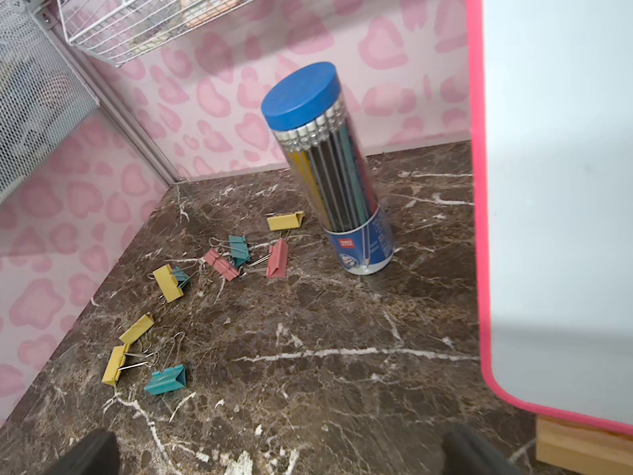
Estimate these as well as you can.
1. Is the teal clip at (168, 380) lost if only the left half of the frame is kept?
no
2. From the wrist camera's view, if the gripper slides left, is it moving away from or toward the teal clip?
toward
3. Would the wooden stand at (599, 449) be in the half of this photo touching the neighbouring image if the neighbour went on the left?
no
